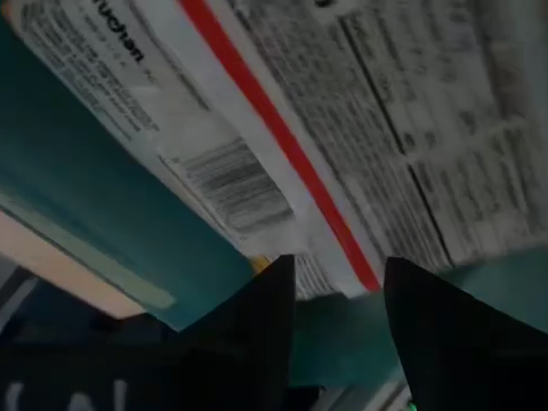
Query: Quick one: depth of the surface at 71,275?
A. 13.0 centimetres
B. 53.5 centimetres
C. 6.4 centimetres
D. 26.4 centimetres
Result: D. 26.4 centimetres
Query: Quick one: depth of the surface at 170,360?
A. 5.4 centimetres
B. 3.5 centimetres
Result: B. 3.5 centimetres
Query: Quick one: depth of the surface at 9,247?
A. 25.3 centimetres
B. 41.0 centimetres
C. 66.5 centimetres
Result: A. 25.3 centimetres
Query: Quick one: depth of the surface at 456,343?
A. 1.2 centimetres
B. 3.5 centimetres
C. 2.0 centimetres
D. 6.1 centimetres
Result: D. 6.1 centimetres
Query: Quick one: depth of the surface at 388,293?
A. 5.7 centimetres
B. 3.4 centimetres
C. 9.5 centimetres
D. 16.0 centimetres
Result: C. 9.5 centimetres
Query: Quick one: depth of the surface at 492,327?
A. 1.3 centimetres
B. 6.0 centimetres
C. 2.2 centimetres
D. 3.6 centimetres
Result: B. 6.0 centimetres
